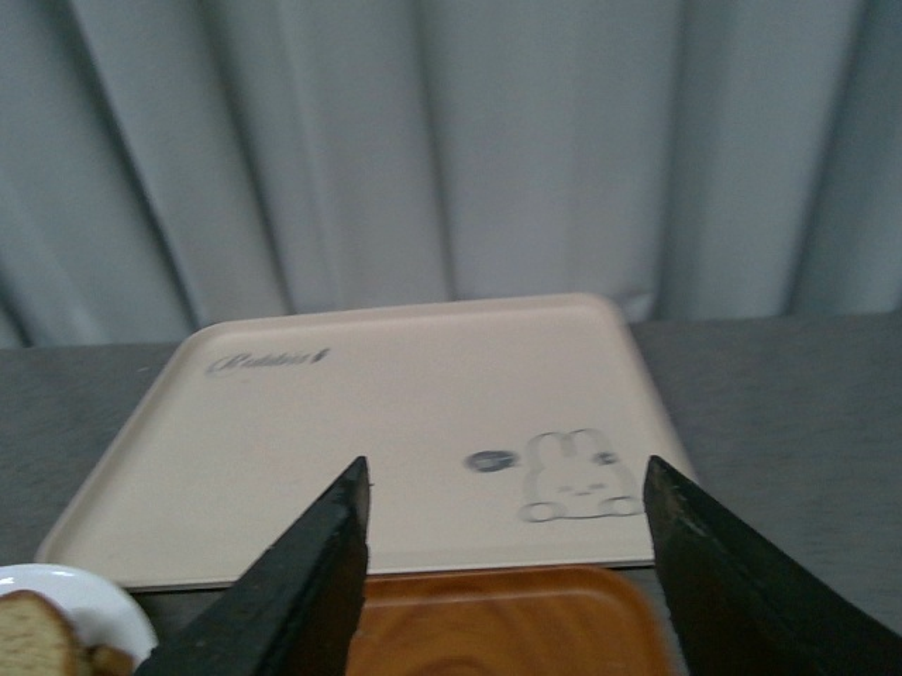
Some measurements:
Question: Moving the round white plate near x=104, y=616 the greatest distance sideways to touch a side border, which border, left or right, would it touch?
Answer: Right.

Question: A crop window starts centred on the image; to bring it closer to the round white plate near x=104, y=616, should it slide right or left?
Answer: Left.

